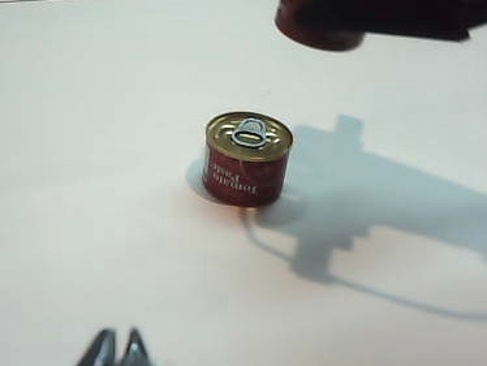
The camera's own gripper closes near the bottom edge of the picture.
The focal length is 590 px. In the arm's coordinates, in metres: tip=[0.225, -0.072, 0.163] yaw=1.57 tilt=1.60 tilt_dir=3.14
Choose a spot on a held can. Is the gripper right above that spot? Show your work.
Held can: at (297, 9)
Where the gripper would land: below the picture
Offset right in the picture: about 0.073 m
Offset up in the picture: about 0.244 m
Picture right, in the arm's axes = (cos(yaw), sin(yaw)) = (cos(1.57), sin(1.57)) = (0.001, 1.000)
Picture up, in the arm's axes = (-sin(yaw), cos(yaw)) = (-1.000, 0.001)
Move = offset right * picture right + offset up * picture up = 0.073 * (0.001, 1.000) + 0.244 * (-1.000, 0.001) = (-0.244, 0.073) m
New position = tip + move = (0.225, -0.072) + (-0.244, 0.073) = (-0.019, 0.001) m
Distance to move = sqrt((-0.244)^2 + 0.073^2) = 0.255 m
Lined up (within 0.02 m)? 0.255 >= 0.02, so no
